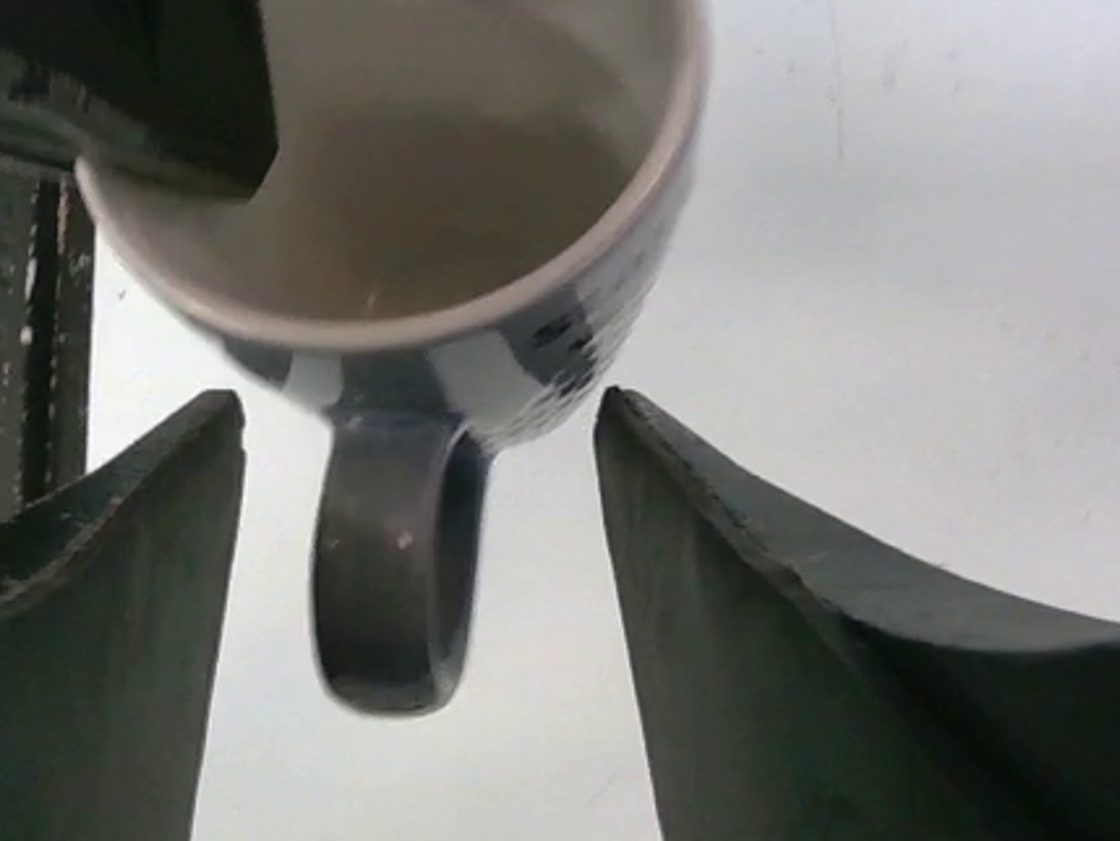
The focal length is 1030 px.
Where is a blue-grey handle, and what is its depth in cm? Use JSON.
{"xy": [395, 562], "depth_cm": 10.8}
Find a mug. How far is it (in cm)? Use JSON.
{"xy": [486, 40], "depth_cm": 14.5}
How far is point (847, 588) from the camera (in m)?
0.077
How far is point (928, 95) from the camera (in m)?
0.410
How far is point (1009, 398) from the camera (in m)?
0.399
